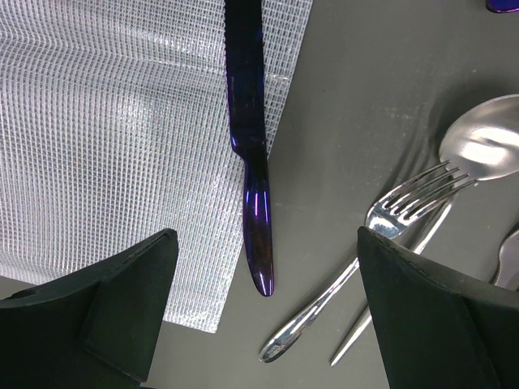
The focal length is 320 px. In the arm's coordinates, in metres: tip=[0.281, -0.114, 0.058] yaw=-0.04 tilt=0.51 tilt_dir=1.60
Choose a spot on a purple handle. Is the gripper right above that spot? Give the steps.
Purple handle: at (256, 194)
Spot straight below the gripper: (268, 203)
Error right in the picture ≈ -0.007 m
Error up in the picture ≈ 0.007 m
Picture right, in the arm's axes = (cos(yaw), sin(yaw)) = (cos(-0.04), sin(-0.04)) = (0.999, -0.040)
Picture up, in the arm's axes = (-sin(yaw), cos(yaw)) = (0.040, 0.999)
Move = error right × picture right + error up × picture up = -0.007 × (0.999, -0.040) + 0.007 × (0.040, 0.999) = (-0.007, 0.007) m
Goal = tip + move = (0.281, -0.114) + (-0.007, 0.007) = (0.274, -0.107) m
Distance to move = √((-0.007)² + 0.007²) = 0.010 m
Lined up (within 0.02 m)? 0.010 < 0.02, so yes
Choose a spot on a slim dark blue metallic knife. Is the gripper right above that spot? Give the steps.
Slim dark blue metallic knife: at (244, 34)
Spot straight below the gripper: (268, 203)
Error right in the picture ≈ -0.012 m
Error up in the picture ≈ 0.090 m
Picture right, in the arm's axes = (cos(yaw), sin(yaw)) = (cos(-0.04), sin(-0.04)) = (0.999, -0.040)
Picture up, in the arm's axes = (-sin(yaw), cos(yaw)) = (0.040, 0.999)
Move = error right × picture right + error up × picture up = -0.012 × (0.999, -0.040) + 0.090 × (0.040, 0.999) = (-0.008, 0.090) m
Goal = tip + move = (0.281, -0.114) + (-0.008, 0.090) = (0.273, -0.024) m
Distance to move = √((-0.008)² + 0.090²) = 0.090 m
Lined up (within 0.02 m)? 0.090 ≥ 0.02, so no
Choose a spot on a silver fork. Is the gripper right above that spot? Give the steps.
Silver fork: at (413, 198)
Spot straight below the gripper: (268, 203)
Error right in the picture ≈ 0.084 m
Error up in the picture ≈ 0.003 m
Picture right, in the arm's axes = (cos(yaw), sin(yaw)) = (cos(-0.04), sin(-0.04)) = (0.999, -0.040)
Picture up, in the arm's axes = (-sin(yaw), cos(yaw)) = (0.040, 0.999)
Move = error right × picture right + error up × picture up = 0.084 × (0.999, -0.040) + 0.003 × (0.040, 0.999) = (0.084, 0.000) m
Goal = tip + move = (0.281, -0.114) + (0.084, 0.000) = (0.365, -0.114) m
Distance to move = √(0.084² + 0.000²) = 0.084 m
Lined up (within 0.02 m)? 0.084 ≥ 0.02, so no
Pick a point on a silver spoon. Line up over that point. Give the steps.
Silver spoon: at (480, 143)
Spot straight below the gripper: (268, 203)
Error right in the picture ≈ 0.102 m
Error up in the picture ≈ 0.040 m
Picture right, in the arm's axes = (cos(yaw), sin(yaw)) = (cos(-0.04), sin(-0.04)) = (0.999, -0.040)
Picture up, in the arm's axes = (-sin(yaw), cos(yaw)) = (0.040, 0.999)
Move = error right × picture right + error up × picture up = 0.102 × (0.999, -0.040) + 0.040 × (0.040, 0.999) = (0.103, 0.036) m
Goal = tip + move = (0.281, -0.114) + (0.103, 0.036) = (0.384, -0.078) m
Distance to move = √(0.103² + 0.036²) = 0.109 m
Lined up to begin with (within 0.02 m)? 0.109 ≥ 0.02, so no
